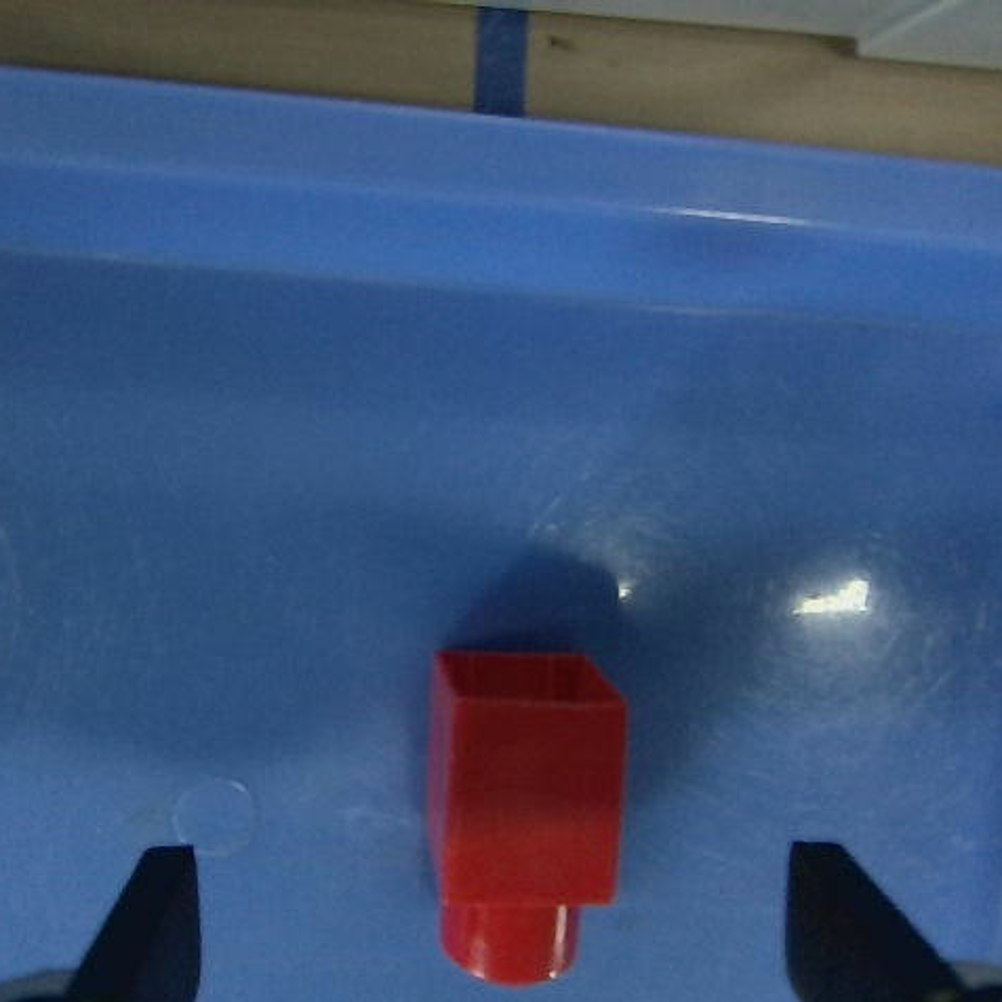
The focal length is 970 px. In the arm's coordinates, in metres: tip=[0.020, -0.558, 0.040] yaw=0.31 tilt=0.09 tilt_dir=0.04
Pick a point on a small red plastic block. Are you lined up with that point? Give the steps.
Small red plastic block: pixel (527, 809)
Spot straight below the gripper: (488, 831)
Offset right in the image ≈ 0.007 m
Offset up in the image ≈ 0.004 m
Image right, in the arm's axes = (cos(yaw), sin(yaw)) = (cos(0.31), sin(0.31)) = (0.952, 0.305)
Image up, in the arm's axes = (-sin(yaw), cos(yaw)) = (-0.305, 0.952)
Move = offset right × image right + offset up × image up = 0.007 × (0.952, 0.305) + 0.004 × (-0.305, 0.952) = (0.005, 0.006) m
Target = tip + move = (0.020, -0.558) + (0.005, 0.006) = (0.025, -0.552) m
Length of the move = √(0.005² + 0.006²) = 0.008 m
Lined up (within 0.02 m)? 0.008 < 0.02, so yes
